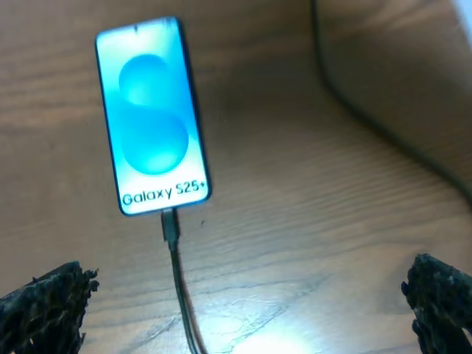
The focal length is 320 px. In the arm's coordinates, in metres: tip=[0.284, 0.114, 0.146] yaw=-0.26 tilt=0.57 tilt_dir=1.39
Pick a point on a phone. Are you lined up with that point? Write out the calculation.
Phone: pixel (159, 166)
Where the gripper would land: (252, 248)
Offset right in the picture ~ -0.073 m
Offset up in the picture ~ 0.063 m
Picture right, in the arm's axes = (cos(yaw), sin(yaw)) = (cos(-0.26), sin(-0.26)) = (0.966, -0.257)
Picture up, in the arm's axes = (-sin(yaw), cos(yaw)) = (0.257, 0.966)
Move = offset right * picture right + offset up * picture up = -0.073 * (0.966, -0.257) + 0.063 * (0.257, 0.966) = (-0.054, 0.080) m
New position = tip + move = (0.284, 0.114) + (-0.054, 0.080) = (0.230, 0.194) m
Length of the move = sqrt((-0.054)**2 + 0.080**2) = 0.097 m
Lined up (within 0.02 m)? 0.097 >= 0.02, so no
